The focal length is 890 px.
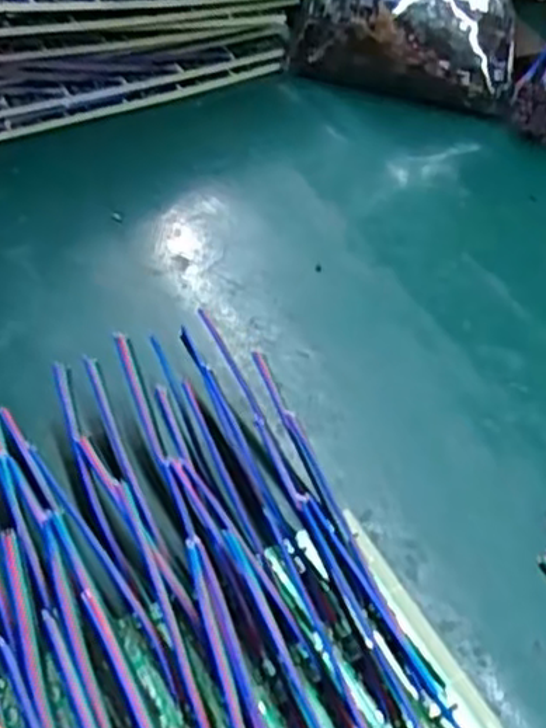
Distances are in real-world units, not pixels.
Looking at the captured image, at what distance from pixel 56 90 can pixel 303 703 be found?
0.36 meters

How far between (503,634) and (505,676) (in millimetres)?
13

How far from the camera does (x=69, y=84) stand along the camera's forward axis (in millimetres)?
481

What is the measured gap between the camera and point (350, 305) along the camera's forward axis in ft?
1.22

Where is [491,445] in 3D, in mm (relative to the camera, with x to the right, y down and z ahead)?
(79, 29, 315)

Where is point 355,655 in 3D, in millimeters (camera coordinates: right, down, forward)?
(24, 84, 262)

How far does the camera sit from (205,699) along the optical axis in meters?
0.26

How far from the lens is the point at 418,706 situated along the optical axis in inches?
9.87

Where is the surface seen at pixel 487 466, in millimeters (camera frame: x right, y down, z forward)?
(76, 35, 309)

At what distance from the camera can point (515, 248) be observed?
1.276ft

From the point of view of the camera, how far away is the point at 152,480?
0.30m

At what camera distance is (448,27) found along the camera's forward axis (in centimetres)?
46.3

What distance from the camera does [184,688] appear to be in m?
0.26

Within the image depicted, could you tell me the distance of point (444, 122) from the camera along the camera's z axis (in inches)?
18.99

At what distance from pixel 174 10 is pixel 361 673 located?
1.168 feet

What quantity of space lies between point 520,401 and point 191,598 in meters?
0.14
